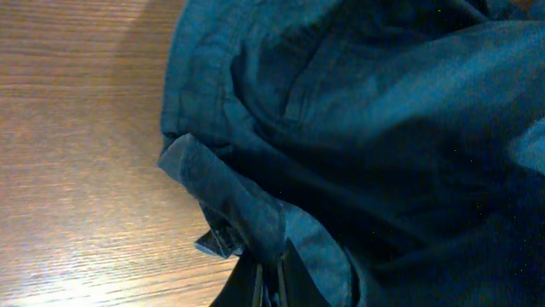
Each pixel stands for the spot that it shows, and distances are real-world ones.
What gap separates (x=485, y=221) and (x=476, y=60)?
15.1 centimetres

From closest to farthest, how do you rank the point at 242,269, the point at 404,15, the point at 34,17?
the point at 242,269 < the point at 34,17 < the point at 404,15

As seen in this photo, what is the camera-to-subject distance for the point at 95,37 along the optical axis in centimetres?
19.2

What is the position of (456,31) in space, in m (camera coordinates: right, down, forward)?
(0.151, -0.101, 0.227)

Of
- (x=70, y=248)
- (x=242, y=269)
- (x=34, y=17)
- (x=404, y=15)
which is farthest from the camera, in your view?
(x=404, y=15)

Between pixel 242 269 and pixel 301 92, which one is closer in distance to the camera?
pixel 242 269

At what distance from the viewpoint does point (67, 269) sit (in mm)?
208

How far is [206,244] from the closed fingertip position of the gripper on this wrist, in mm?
149

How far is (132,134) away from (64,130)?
1.78 inches

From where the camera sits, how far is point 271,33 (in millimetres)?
212

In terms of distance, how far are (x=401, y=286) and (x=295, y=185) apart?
0.429 ft

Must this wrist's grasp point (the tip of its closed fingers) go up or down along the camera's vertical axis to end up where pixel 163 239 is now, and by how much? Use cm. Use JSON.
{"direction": "down", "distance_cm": 3.5}

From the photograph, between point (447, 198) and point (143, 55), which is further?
point (447, 198)

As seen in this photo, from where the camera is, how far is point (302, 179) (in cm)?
22.6

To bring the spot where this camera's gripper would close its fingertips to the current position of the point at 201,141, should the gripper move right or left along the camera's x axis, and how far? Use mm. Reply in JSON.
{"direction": "left", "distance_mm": 55}

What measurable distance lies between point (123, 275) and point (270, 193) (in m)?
0.134

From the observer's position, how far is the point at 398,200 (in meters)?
0.241

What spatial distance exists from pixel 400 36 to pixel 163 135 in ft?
0.686

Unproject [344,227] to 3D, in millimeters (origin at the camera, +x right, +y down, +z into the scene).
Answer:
(60, 63, 236)

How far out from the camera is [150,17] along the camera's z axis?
197mm

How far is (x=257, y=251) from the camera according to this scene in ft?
0.263

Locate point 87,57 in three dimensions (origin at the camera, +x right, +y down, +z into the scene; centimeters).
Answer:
(-13.1, -6.8, 19.2)

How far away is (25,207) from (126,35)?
5.64 inches

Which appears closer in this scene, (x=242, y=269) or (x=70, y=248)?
(x=242, y=269)

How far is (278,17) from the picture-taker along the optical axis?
21.0 cm

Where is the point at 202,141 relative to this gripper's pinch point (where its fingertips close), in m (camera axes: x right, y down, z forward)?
(-0.054, -0.043, 0.116)

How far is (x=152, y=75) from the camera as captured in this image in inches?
7.98
